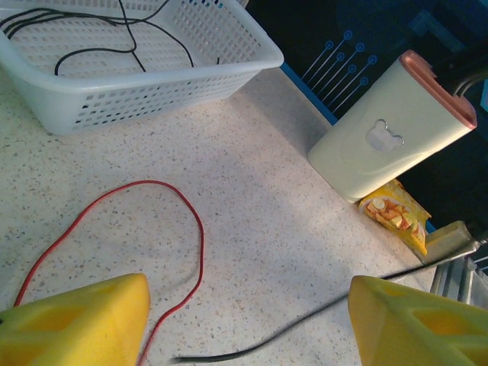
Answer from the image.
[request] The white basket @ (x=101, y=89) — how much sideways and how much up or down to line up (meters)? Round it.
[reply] left 0.11 meters / up 0.03 meters
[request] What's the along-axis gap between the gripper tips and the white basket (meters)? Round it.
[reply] 0.16 meters
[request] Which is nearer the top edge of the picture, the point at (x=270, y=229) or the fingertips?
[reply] the point at (x=270, y=229)
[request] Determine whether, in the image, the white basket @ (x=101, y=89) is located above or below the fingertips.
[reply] above
